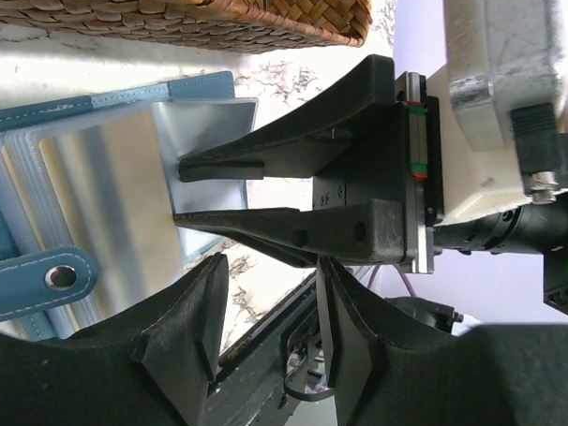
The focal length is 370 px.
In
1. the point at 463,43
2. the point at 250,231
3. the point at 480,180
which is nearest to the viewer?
the point at 463,43

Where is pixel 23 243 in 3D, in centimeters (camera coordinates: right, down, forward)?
(-9.6, 1.1, 13.5)

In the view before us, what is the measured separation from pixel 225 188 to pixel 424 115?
14.3cm

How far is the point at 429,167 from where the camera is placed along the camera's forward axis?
0.14 meters

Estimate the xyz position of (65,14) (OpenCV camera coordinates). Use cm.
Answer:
(-6.5, -5.9, 10.9)

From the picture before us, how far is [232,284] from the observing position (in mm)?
277

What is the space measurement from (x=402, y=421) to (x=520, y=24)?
85 millimetres

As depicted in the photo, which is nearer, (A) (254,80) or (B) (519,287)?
(A) (254,80)

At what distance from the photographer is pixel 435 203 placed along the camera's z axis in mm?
133

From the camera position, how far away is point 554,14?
7.8 centimetres

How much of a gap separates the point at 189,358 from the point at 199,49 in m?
0.18

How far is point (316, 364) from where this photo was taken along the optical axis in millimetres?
432

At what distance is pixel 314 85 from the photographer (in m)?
0.35

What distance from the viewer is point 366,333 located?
0.237 feet

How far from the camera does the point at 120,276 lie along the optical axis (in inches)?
6.49

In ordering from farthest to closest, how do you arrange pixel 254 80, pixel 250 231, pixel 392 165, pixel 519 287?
pixel 519 287 → pixel 254 80 → pixel 250 231 → pixel 392 165

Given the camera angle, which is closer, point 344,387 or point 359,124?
point 344,387

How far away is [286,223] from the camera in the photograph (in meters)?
0.16

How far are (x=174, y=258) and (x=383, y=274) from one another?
53.7 centimetres

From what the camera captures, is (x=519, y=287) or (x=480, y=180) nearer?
(x=480, y=180)

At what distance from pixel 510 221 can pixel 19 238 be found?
20.8 centimetres

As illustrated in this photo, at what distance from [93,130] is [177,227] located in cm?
7.5

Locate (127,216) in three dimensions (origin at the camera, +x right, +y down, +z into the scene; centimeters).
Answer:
(-7.0, 0.2, 16.6)
